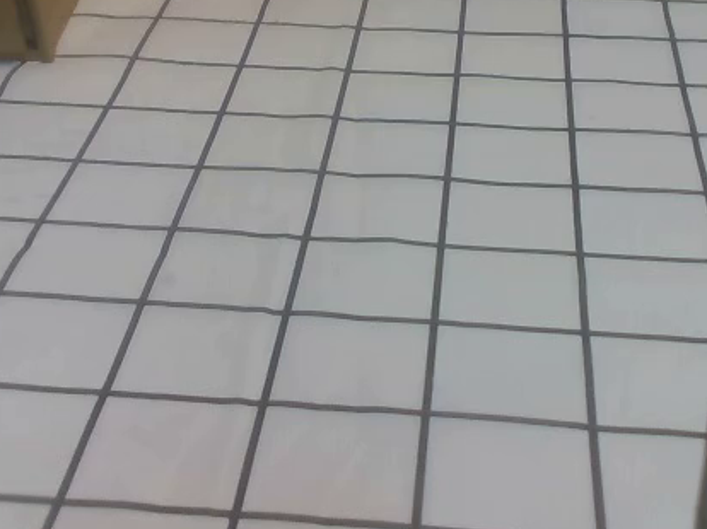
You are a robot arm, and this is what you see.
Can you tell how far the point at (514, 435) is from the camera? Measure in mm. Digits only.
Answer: 290
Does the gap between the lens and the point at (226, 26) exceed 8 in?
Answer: yep
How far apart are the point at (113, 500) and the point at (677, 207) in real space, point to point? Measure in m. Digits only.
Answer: 0.218
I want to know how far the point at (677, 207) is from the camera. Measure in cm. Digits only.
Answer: 36.9
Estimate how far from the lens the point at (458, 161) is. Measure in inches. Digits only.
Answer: 15.5
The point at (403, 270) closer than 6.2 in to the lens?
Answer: nope
